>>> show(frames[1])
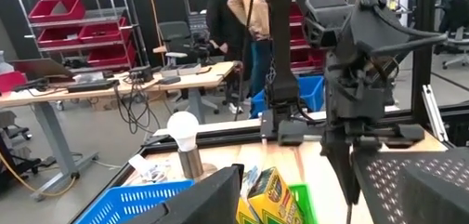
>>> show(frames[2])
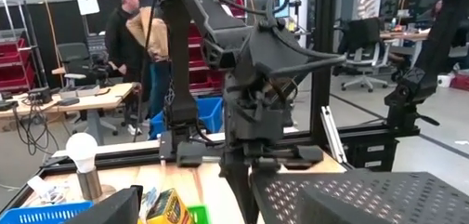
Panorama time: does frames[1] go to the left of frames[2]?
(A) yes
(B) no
A
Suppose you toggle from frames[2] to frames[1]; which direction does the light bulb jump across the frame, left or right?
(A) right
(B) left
A
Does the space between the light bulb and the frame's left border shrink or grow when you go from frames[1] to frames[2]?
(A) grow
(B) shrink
B
